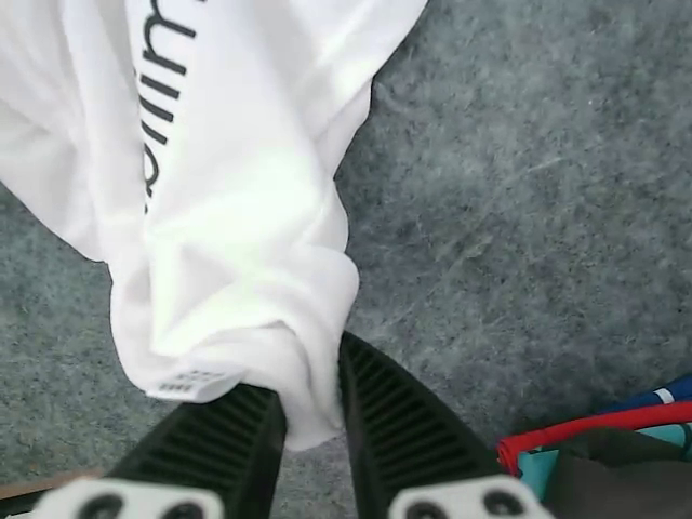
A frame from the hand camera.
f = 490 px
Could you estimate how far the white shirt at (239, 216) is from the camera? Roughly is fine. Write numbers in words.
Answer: one hundred thirty-two millimetres
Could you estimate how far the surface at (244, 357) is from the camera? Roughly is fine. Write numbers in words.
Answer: one hundred seven millimetres
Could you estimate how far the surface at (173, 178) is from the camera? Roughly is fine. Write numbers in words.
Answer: one hundred thirty-four millimetres
